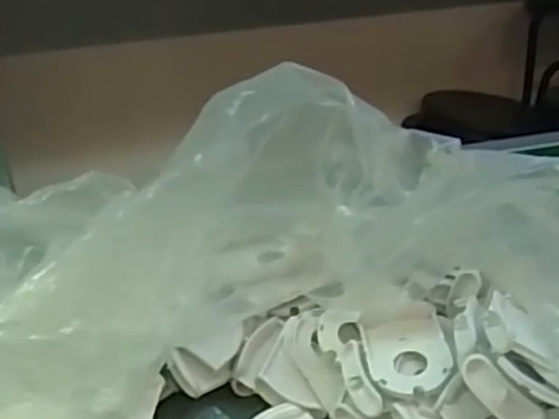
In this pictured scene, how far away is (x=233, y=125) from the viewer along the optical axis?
1.607 ft

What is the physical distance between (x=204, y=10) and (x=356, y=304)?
1438 millimetres

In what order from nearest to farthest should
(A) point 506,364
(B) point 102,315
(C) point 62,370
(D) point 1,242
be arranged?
(C) point 62,370 < (A) point 506,364 < (B) point 102,315 < (D) point 1,242

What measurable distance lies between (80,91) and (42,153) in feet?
0.650

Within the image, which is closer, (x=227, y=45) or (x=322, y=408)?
(x=322, y=408)

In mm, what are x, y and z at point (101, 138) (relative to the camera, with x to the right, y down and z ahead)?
(-493, -197, 1950)

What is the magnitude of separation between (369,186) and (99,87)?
1497mm

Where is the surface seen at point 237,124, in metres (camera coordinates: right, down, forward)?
(-0.029, -0.060, 0.490)

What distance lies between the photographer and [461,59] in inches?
71.74

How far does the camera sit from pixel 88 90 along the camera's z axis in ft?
6.185

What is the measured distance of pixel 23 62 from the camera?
1.789m

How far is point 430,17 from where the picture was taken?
1775 mm

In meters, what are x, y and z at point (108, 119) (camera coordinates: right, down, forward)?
(-0.467, -0.247, 1.927)

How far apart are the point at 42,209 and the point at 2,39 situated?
1364 millimetres

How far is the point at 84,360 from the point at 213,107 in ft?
0.728

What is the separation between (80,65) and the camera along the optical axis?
1851 millimetres

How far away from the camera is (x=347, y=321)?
0.538 m

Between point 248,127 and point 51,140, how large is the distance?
1.545m

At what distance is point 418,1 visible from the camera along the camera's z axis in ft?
5.746

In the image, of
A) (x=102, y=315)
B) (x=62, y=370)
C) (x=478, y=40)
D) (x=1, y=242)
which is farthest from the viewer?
(x=478, y=40)

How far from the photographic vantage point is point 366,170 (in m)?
0.535

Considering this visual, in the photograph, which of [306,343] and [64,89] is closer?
[306,343]

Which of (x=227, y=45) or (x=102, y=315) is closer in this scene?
(x=102, y=315)
